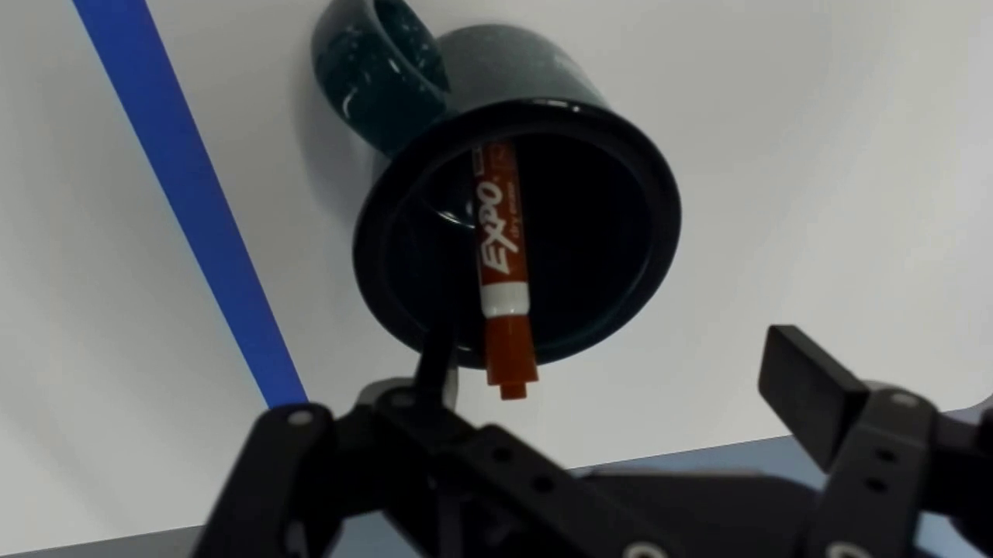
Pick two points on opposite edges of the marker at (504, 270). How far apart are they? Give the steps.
True span ≈ 1.6 cm
Edges: (478, 273), (526, 268)
Apparent span = √((526 − 478)² + (273 − 268)²) = 48 px
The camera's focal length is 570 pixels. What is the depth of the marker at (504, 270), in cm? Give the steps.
Depth = focal length × true span / apparent span = 570 × 1.6 / 48 = 19.0 cm
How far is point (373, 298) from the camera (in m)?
0.18
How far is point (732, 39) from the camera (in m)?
0.24
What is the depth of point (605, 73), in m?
0.24
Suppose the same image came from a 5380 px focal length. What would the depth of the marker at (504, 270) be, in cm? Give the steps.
Depth = focal length × true span / apparent span = 5380 × 1.6 / 48 = 179.3 cm
